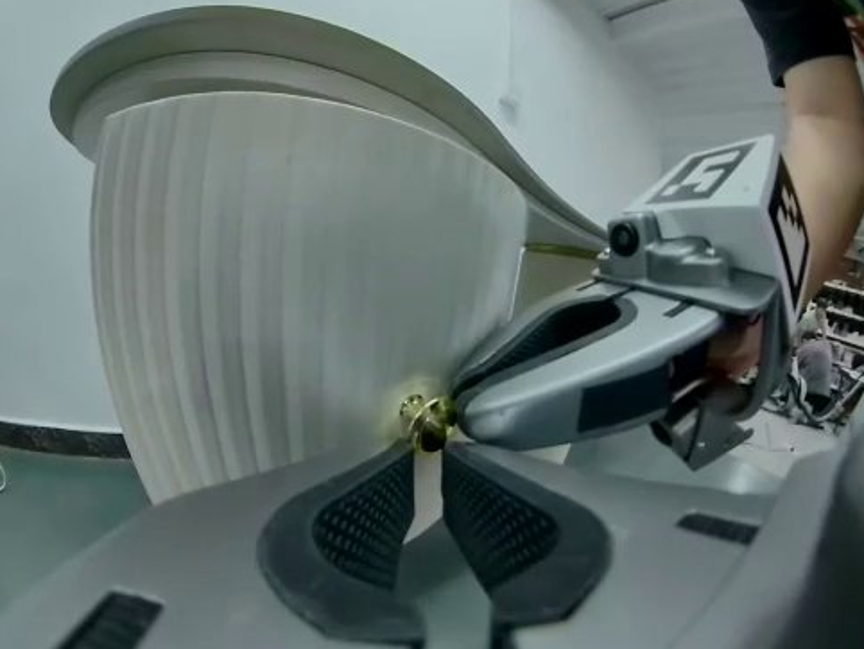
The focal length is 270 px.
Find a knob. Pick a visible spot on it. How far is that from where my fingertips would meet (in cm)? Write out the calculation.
Where the fingertips would meet: at (447, 432), depth ≈ 11.0 cm
Knob: at (423, 420), depth ≈ 11.0 cm
Forward = object depth - fingertip depth = 11.0 - 11.0 = 0.0 cm
Right of the fingertips ≈ -1.0 cm
Down from the fingertips ≈ -0.6 cm
Total distance = √(forward² + right² + down²) = √(0.0² + (-1.0)² + (-0.6)²) = 1.2 cm
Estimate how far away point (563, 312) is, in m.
0.133
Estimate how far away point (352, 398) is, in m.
0.107
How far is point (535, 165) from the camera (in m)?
1.050
